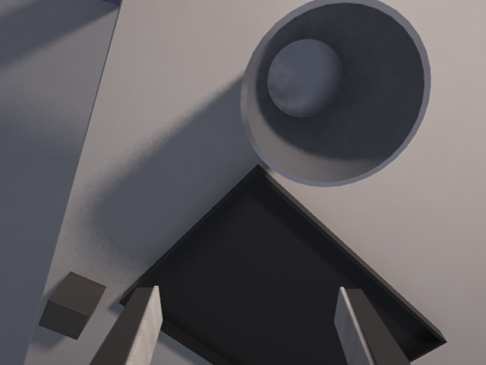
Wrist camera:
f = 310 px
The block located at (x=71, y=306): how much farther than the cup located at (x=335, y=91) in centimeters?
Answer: 5.8 centimeters
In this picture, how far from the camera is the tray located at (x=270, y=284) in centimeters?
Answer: 32.9 centimeters
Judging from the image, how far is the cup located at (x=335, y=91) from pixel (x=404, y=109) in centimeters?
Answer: 8.7 centimeters
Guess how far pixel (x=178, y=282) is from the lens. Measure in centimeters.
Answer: 33.2 centimeters
